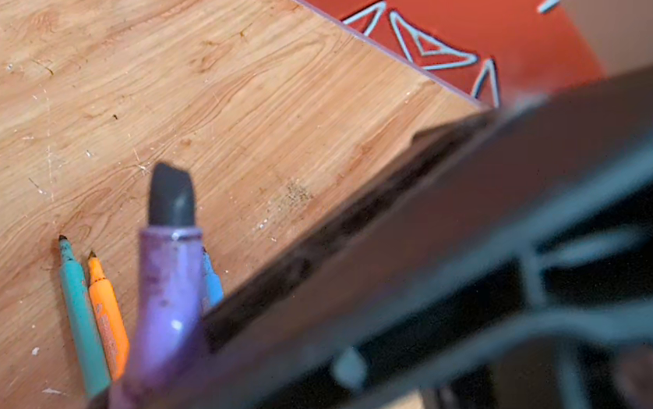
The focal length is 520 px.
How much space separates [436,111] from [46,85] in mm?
365

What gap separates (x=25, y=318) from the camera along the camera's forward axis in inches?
11.07

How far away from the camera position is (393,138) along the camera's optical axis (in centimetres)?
51.2

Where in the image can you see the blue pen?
(212, 288)

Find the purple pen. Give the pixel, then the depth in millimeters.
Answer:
(167, 308), 64 millimeters

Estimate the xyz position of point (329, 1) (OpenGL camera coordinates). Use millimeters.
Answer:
(-7, 232, -702)

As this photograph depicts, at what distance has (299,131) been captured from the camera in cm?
47.9

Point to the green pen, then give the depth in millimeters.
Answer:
(82, 325), 280 millimeters

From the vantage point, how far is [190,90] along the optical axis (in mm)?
468

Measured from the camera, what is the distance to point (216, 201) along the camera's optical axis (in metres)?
0.40

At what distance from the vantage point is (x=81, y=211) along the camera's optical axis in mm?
346

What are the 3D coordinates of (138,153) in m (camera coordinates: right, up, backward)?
(-0.149, 0.039, -0.399)

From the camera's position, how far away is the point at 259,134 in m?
0.46

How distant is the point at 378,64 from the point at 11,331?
1.433 ft

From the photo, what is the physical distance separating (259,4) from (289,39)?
0.203 feet

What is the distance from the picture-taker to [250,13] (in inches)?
22.75

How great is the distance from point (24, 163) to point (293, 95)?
25.1cm
